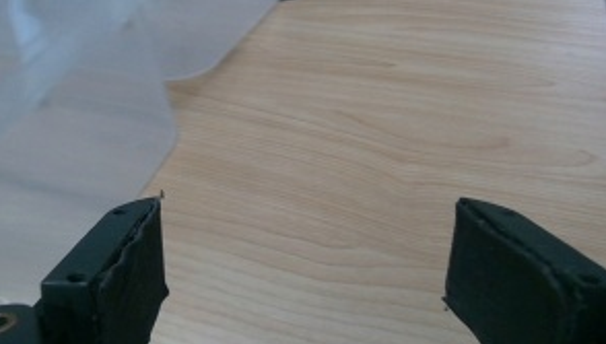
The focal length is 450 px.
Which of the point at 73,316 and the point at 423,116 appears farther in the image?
the point at 423,116

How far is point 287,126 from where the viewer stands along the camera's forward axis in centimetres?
27.7

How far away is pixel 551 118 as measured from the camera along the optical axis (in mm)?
273

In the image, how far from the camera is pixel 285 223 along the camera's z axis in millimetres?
226

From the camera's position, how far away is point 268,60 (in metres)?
0.33

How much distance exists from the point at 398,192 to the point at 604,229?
0.09 m

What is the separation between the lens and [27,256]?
216mm

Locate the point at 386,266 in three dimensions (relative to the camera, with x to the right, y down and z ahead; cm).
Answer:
(3.8, 4.4, 20.7)

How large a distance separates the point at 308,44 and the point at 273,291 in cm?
20.6

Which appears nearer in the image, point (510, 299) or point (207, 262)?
point (510, 299)

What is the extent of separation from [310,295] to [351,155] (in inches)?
3.58

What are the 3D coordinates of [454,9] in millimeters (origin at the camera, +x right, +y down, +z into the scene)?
(117, -127, 367)

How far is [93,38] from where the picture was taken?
0.589 ft

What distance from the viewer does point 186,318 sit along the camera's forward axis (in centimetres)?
19.1

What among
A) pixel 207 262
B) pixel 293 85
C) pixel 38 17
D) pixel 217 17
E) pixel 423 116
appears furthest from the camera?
pixel 217 17

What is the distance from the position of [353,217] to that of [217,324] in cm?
8.5

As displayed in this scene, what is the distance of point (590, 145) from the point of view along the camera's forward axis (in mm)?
257

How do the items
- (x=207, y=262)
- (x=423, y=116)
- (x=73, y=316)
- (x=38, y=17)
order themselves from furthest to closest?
1. (x=423, y=116)
2. (x=207, y=262)
3. (x=38, y=17)
4. (x=73, y=316)

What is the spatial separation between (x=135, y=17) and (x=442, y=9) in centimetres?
25.0

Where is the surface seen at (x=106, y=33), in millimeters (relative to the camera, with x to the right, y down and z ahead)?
(-84, -59, 187)

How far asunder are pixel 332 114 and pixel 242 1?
0.13m

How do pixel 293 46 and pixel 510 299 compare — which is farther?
pixel 293 46

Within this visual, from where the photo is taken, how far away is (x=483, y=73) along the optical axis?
307 millimetres
